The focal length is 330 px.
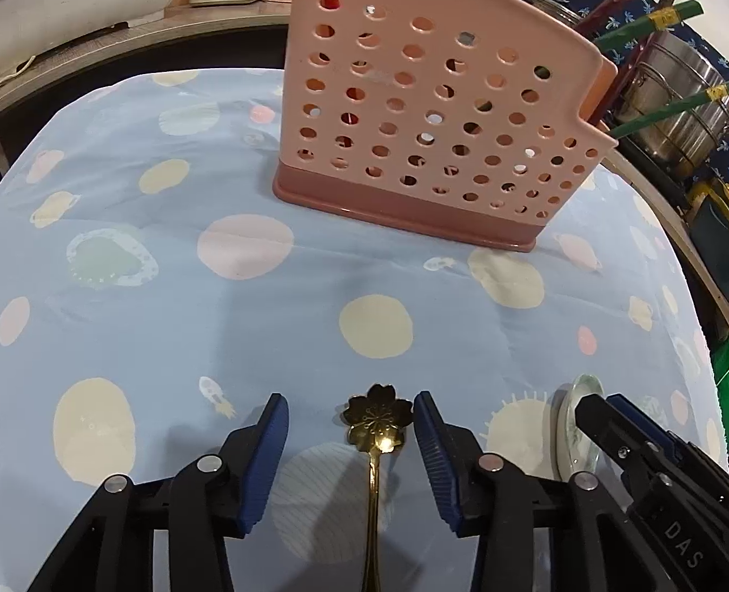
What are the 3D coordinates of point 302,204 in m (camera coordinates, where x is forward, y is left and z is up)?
(0.187, 0.036, 0.054)

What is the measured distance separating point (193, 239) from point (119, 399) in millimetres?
90

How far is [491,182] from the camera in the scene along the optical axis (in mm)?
169

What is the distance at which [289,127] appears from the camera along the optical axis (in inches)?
6.08

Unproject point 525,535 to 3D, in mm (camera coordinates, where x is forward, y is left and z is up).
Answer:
(49, -34, -48)

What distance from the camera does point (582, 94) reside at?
11.2 cm

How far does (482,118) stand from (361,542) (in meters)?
0.19

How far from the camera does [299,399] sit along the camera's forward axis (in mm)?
127

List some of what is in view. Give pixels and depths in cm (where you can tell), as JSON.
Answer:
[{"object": "blue dotted tablecloth", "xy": [132, 297], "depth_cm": 13.1}, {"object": "pink perforated utensil holder", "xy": [435, 123], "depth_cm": 14.2}, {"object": "white tub", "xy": [61, 10]}, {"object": "gold flower-bowl spoon", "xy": [379, 432], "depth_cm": 12.1}]

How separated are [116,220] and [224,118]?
11.7cm

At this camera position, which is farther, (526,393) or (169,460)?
(526,393)

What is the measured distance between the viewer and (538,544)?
106 millimetres

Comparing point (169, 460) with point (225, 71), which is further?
point (225, 71)

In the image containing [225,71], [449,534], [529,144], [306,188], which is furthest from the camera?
[225,71]

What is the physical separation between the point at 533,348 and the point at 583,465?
73mm

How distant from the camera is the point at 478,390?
0.483 ft

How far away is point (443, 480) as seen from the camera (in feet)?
0.26

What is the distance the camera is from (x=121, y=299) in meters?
0.13
